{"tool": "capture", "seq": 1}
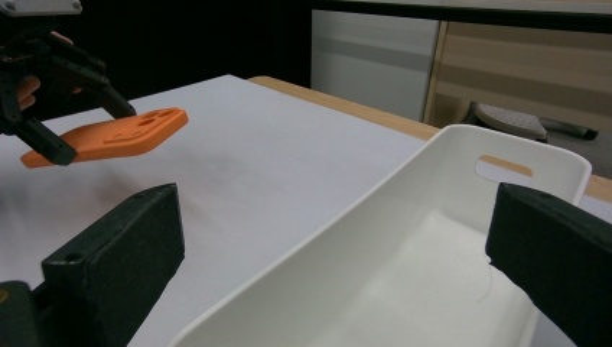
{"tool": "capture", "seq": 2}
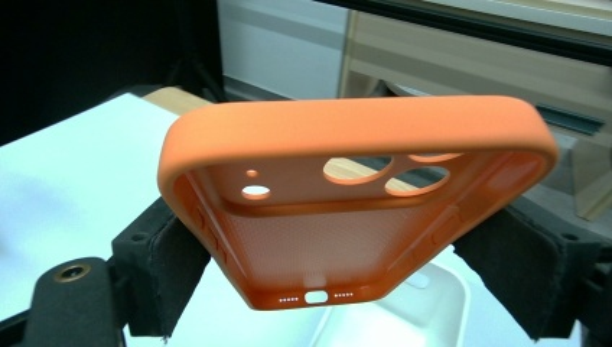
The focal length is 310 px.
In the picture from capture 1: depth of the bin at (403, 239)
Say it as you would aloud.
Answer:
Twenty-seven centimetres
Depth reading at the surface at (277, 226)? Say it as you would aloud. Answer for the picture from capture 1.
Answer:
Thirty centimetres
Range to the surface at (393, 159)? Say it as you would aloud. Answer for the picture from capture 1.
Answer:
Forty centimetres
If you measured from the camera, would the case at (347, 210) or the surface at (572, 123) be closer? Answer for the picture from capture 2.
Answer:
The case at (347, 210)
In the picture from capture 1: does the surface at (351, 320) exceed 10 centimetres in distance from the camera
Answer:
Yes
